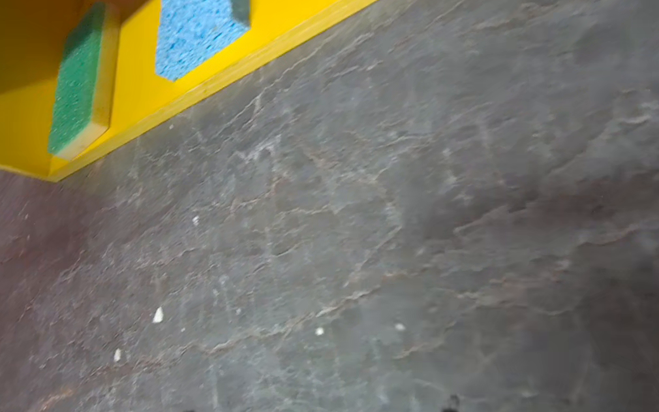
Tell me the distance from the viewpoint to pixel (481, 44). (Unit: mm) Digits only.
172
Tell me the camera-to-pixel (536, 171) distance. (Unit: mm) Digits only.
150
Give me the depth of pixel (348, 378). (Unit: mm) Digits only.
177
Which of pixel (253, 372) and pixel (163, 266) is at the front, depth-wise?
pixel (253, 372)
